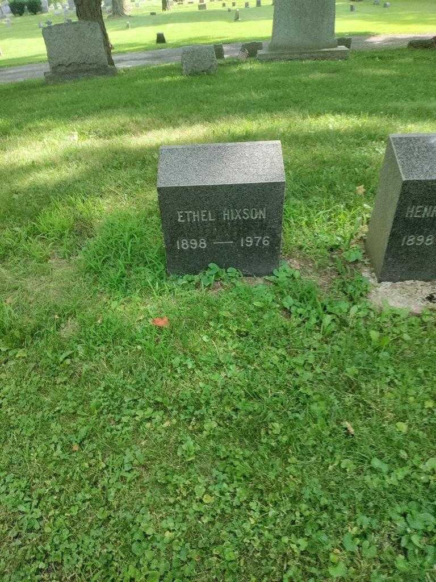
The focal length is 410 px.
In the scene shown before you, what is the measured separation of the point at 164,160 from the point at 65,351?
1541mm

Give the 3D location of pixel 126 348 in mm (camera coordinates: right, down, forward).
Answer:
(-630, 394, 2801)

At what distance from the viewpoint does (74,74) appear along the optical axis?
10859 mm

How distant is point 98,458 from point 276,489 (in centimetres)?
96

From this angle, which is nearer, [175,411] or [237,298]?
[175,411]

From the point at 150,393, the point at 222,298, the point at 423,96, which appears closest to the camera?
the point at 150,393

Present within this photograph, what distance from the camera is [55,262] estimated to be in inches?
145

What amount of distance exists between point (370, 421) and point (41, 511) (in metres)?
1.77

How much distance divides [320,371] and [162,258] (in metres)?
1.69

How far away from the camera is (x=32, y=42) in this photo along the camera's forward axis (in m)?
25.1

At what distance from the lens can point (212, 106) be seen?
709cm

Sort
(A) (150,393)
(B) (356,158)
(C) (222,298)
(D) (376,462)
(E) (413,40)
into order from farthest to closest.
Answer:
(E) (413,40) > (B) (356,158) > (C) (222,298) > (A) (150,393) > (D) (376,462)

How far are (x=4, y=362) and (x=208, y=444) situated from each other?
1.56 metres

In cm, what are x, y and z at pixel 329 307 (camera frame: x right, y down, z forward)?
(82, 12, 296)

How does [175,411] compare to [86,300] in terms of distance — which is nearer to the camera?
[175,411]

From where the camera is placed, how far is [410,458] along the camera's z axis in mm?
2088

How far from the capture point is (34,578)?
1.78 meters

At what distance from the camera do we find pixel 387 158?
3.03 metres

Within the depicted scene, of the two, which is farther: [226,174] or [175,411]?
[226,174]

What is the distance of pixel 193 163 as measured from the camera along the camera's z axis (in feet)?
9.76

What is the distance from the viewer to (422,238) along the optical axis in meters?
3.01

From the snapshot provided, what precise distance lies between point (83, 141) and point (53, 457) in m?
5.20

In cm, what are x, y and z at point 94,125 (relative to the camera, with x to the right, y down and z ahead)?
(-206, -275, 676)
